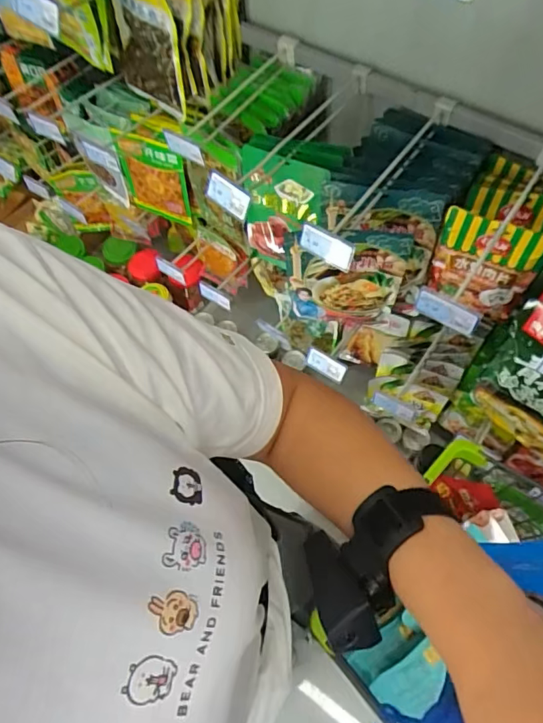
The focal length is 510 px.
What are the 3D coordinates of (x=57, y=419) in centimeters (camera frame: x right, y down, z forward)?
(-8.8, 2.4, 21.0)

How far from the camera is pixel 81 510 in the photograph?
0.682 feet

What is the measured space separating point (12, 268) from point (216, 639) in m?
0.20

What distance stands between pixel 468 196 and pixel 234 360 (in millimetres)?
636

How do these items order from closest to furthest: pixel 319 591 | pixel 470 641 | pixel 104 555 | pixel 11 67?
pixel 104 555
pixel 470 641
pixel 319 591
pixel 11 67

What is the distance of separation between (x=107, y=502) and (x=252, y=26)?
3.580 feet

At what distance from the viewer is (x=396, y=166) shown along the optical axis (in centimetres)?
81.6

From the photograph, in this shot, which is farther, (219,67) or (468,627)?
(219,67)

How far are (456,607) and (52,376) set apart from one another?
0.22 meters

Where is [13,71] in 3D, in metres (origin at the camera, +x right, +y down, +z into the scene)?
(-0.633, -0.713, 1.251)

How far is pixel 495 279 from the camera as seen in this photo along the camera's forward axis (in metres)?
0.83

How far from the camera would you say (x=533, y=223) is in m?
0.81

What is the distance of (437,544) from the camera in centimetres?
27.6

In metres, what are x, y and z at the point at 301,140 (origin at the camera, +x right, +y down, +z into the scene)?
(0.051, -0.376, 0.868)

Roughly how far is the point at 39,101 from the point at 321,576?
1.36 meters

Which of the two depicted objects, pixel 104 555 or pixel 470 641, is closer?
pixel 104 555

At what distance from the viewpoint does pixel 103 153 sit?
3.083 feet

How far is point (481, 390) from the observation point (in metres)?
0.87

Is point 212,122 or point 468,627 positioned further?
point 212,122

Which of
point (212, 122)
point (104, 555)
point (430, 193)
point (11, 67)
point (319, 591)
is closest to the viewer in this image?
point (104, 555)

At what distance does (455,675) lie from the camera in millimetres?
238

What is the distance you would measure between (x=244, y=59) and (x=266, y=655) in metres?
1.08

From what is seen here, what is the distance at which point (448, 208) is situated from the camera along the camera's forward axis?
2.559 feet
